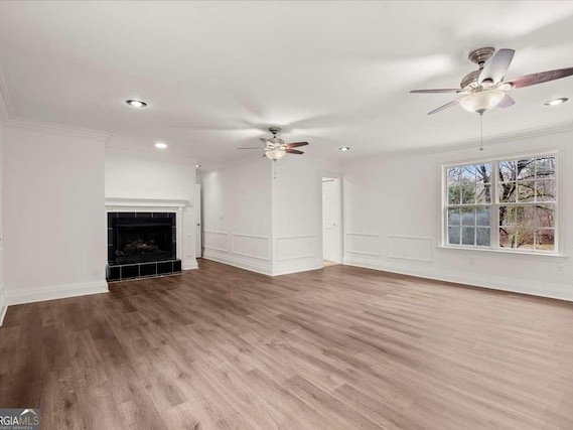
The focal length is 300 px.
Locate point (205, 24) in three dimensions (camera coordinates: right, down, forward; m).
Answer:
(-0.55, -1.31, 2.07)

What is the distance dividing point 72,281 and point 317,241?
466cm

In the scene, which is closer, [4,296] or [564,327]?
[564,327]

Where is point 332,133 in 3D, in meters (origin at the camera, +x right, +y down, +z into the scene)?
(0.76, -1.33, 4.81)

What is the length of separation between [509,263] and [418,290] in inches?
62.8

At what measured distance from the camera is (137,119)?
164 inches

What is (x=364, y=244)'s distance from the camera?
23.1 ft

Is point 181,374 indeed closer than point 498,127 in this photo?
Yes

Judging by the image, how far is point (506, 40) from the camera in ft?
7.07

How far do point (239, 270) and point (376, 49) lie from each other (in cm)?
544

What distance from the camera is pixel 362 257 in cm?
710

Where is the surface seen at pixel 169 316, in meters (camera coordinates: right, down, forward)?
(-1.46, 1.28, 3.79)

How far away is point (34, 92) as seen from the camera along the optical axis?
130 inches

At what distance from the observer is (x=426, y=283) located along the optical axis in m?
5.37

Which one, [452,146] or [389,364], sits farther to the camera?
[452,146]

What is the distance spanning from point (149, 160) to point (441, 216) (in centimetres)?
617

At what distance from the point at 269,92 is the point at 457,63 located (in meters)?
1.79

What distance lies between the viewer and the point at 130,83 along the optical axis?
2999 mm

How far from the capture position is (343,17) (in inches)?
77.5

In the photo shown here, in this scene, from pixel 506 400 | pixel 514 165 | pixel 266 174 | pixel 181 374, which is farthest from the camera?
pixel 266 174

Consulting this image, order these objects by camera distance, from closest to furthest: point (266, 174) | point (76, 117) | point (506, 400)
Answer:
1. point (506, 400)
2. point (76, 117)
3. point (266, 174)

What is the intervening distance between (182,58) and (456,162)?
16.5 feet

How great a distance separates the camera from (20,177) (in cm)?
440
